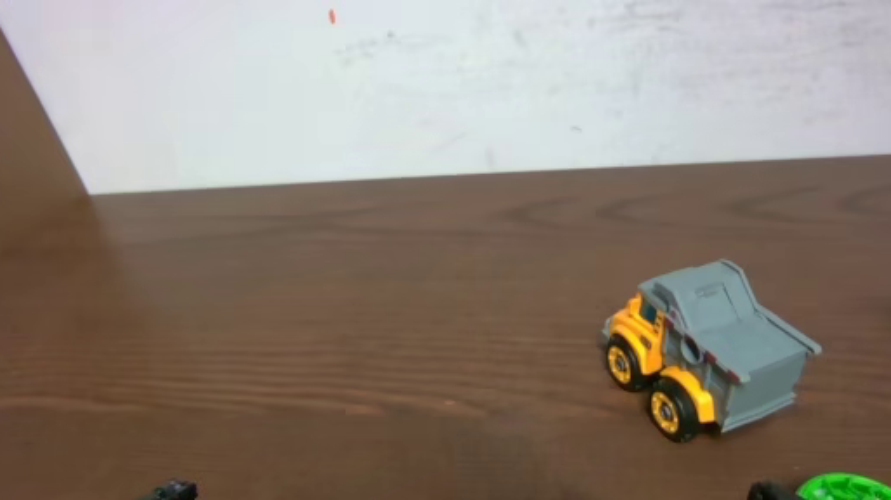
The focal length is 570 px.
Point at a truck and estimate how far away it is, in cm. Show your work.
Pixel: (702, 349)
Endpoints: (639, 288), (767, 416)
Size in pixels = sqrt((767 - 639)**2 + (416 - 288)**2) = 181 px
True size ~ 8.9 cm
Depth = focal length * true size / size in pixels = 570 * 8.9 / 181 = 28.0 cm
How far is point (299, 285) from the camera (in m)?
0.46
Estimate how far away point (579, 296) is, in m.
0.41
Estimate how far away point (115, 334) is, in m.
0.43
